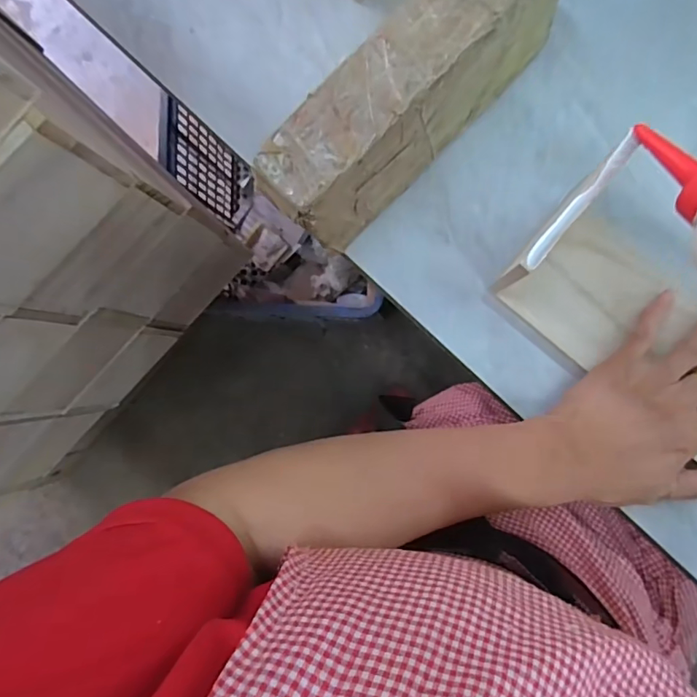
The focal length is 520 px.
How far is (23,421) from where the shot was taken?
0.526 meters

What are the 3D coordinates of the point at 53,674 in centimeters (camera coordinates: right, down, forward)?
(-8.1, 9.2, 15.3)

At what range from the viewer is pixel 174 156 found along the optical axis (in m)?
0.872

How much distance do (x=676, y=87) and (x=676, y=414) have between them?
9.14 inches

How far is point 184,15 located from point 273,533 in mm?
375

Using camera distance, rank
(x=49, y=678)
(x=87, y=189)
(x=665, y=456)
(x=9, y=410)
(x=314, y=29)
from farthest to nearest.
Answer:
(x=9, y=410)
(x=314, y=29)
(x=87, y=189)
(x=665, y=456)
(x=49, y=678)

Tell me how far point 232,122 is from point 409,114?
0.540 feet

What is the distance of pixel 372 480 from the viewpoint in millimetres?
281

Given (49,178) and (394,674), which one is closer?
(394,674)

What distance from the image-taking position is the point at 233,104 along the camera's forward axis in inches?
15.97

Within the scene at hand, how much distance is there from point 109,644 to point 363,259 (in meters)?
0.283

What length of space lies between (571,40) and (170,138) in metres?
0.650

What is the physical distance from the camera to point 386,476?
0.282 m

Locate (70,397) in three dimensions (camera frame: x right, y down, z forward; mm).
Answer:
(-272, 52, 563)

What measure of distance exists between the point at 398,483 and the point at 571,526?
17.9 cm

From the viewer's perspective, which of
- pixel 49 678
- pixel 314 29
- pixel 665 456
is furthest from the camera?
pixel 314 29

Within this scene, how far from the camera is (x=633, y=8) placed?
36.5 centimetres

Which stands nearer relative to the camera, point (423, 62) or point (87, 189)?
point (423, 62)

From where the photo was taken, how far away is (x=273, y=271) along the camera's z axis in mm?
1091

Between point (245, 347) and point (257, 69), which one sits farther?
point (245, 347)

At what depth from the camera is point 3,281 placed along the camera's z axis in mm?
357

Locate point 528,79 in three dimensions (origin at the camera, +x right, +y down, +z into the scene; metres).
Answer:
(0.132, -0.191, 0.374)

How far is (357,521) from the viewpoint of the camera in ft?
0.901
